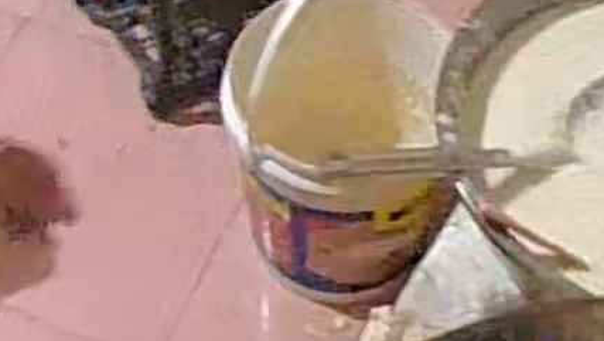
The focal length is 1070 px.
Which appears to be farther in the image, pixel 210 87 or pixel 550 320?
pixel 210 87

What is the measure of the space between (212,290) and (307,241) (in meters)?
0.207

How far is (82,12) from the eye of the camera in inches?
73.95

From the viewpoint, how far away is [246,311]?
1.526 meters

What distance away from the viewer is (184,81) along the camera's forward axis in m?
1.756

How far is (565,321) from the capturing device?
0.580 metres

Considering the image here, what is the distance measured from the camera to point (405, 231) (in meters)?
1.394

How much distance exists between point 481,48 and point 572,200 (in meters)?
0.155

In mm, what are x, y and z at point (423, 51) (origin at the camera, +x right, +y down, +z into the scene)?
(160, -156, 1400)

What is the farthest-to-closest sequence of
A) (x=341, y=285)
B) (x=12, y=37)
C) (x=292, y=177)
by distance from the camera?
(x=12, y=37) → (x=341, y=285) → (x=292, y=177)

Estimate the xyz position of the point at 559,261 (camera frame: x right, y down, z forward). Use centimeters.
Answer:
(20.1, 7.1, 82.4)

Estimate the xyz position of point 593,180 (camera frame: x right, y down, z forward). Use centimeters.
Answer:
(24.8, 0.8, 90.1)

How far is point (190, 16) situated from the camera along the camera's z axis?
178.1cm

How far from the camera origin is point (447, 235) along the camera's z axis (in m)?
0.947

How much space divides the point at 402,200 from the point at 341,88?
190 millimetres

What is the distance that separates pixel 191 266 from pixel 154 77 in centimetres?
36.6

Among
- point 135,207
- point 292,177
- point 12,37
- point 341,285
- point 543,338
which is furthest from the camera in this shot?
point 12,37

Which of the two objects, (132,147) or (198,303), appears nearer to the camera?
(198,303)

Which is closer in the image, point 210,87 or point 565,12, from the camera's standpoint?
point 565,12

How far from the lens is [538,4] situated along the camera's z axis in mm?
1002

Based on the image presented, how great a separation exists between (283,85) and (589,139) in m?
0.577

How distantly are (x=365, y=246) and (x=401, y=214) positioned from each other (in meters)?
0.081

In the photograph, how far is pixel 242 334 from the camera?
4.923 ft
